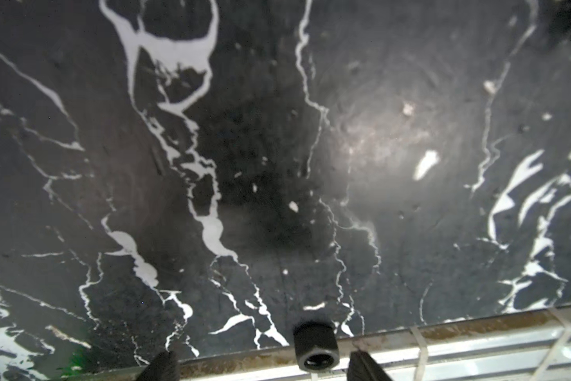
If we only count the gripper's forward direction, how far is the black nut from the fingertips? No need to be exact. approximately 2 centimeters
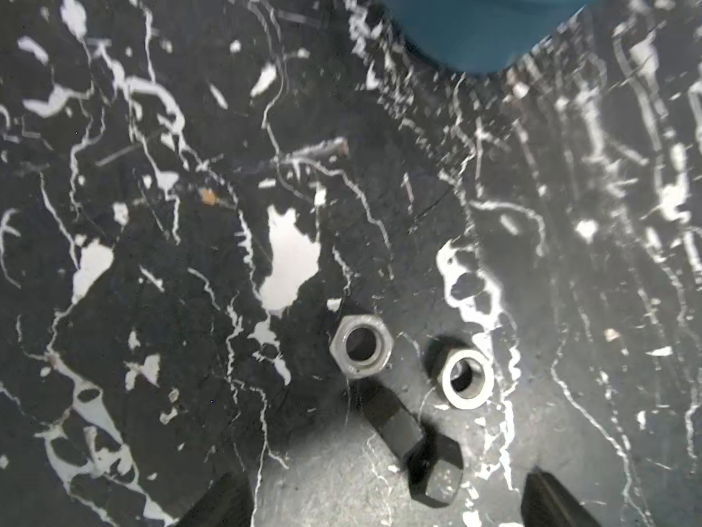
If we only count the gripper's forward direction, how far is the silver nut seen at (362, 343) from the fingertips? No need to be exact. approximately 7 centimeters
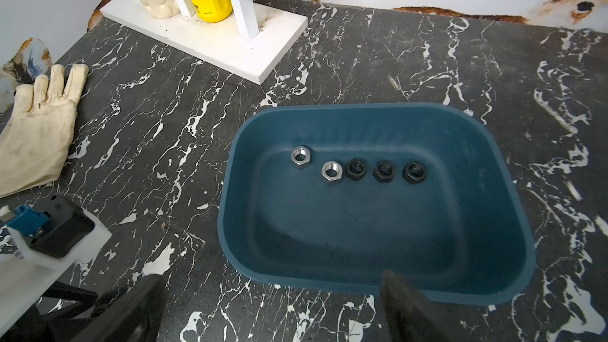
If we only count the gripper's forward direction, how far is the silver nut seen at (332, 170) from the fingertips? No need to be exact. approximately 18 centimeters
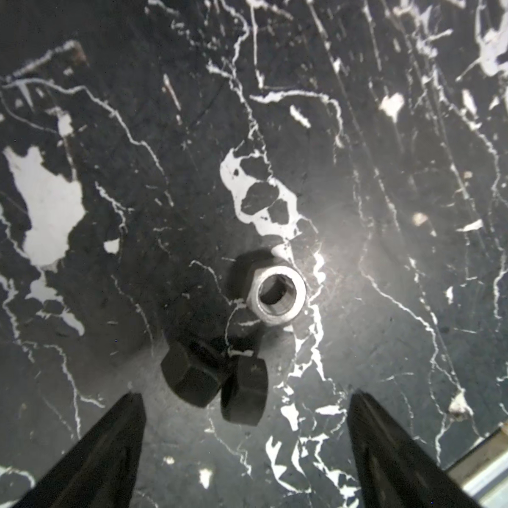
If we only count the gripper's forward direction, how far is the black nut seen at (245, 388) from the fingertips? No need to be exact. approximately 1 centimeter
